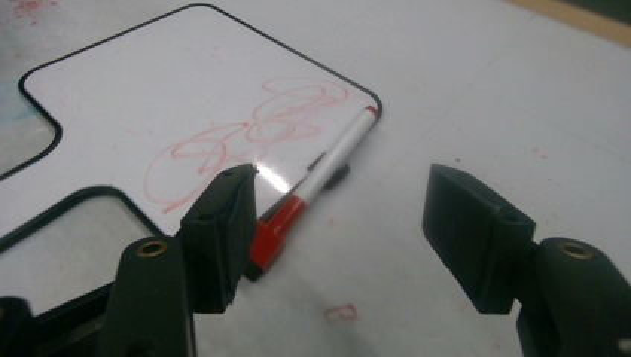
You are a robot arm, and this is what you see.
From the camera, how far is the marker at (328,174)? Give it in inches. 7.1 in, roughly.
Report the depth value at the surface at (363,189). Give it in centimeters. About 18.3 cm from the camera.
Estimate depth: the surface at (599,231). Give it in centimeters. Around 17.6 cm.
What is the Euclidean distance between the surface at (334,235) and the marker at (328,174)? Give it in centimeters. Approximately 3.5 cm.
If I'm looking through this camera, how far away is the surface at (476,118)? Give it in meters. Around 0.224 m.
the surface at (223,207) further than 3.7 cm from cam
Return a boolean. true
